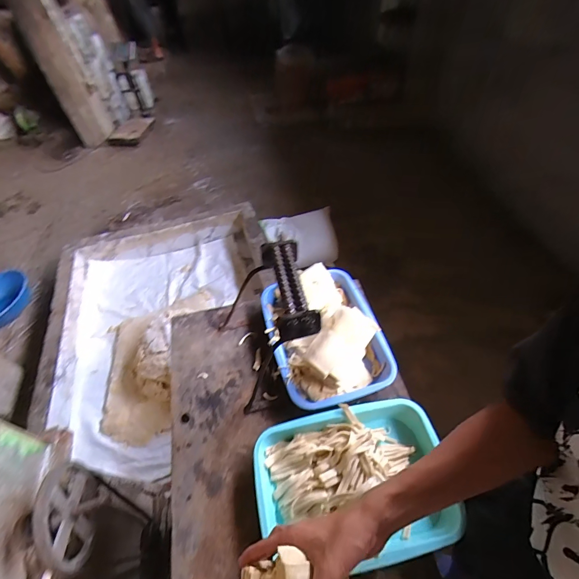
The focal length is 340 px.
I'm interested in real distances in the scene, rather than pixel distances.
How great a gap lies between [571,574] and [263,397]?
49.3 centimetres

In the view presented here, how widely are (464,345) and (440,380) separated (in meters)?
0.23

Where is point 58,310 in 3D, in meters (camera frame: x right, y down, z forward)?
(-1.141, 0.104, 1.675)

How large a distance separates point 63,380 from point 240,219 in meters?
1.29

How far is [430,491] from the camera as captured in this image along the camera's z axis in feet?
1.21

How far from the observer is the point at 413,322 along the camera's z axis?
71.40 inches

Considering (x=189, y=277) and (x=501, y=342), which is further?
(x=189, y=277)

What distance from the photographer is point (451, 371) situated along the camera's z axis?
1816 millimetres

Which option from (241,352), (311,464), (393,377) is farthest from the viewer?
(241,352)

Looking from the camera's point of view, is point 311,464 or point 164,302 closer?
point 311,464

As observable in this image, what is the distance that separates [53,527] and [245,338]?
51.6 cm

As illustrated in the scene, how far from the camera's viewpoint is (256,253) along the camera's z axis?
6.073ft

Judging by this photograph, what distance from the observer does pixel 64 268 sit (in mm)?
1831

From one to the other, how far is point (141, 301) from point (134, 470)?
94.8 centimetres

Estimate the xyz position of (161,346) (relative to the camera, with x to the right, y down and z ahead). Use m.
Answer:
(-0.580, 0.256, 1.526)

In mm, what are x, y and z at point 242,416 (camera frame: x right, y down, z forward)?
(-93, 252, 673)

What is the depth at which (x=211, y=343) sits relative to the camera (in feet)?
2.54

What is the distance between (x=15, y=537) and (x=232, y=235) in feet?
5.80

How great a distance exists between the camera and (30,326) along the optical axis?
6.392 ft

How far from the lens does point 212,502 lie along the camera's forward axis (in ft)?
1.91

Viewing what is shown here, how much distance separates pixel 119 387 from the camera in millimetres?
1584

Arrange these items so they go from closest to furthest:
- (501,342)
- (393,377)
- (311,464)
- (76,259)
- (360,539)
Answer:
(360,539) → (311,464) → (393,377) → (501,342) → (76,259)

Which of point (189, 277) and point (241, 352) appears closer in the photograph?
point (241, 352)
